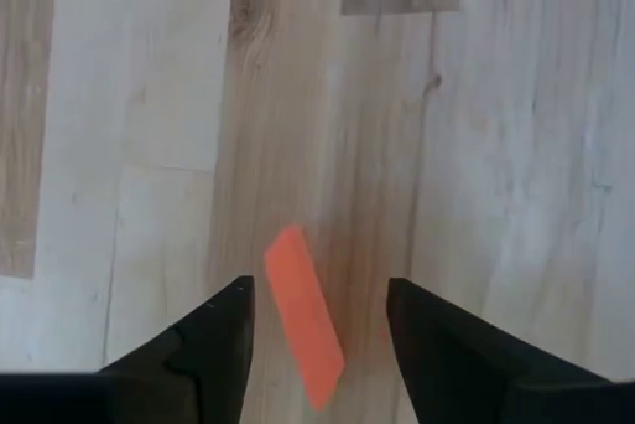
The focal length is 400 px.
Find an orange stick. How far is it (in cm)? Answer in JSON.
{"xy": [303, 315], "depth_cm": 14.9}
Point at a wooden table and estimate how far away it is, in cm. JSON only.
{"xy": [506, 148], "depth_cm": 12.9}
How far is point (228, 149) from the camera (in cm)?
15.7
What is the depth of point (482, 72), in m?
0.131
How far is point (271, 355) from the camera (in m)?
0.152
